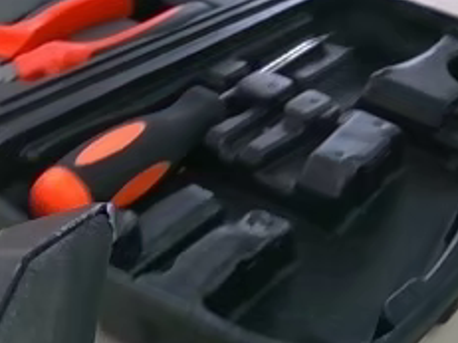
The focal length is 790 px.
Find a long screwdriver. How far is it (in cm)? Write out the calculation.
Position in the image: (121, 163)
Opposite edges: (119, 125), (154, 187)
Size in pixels = √((154 − 119)² + (187 − 125)²) = 71 px
Actual size ≈ 2.3 cm
Distance = focal length × actual size ÷ size in pixels = 790 × 2.3 ÷ 71 = 25.6 cm
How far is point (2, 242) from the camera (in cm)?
8.3
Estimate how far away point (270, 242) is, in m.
0.221
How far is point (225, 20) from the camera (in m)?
0.329
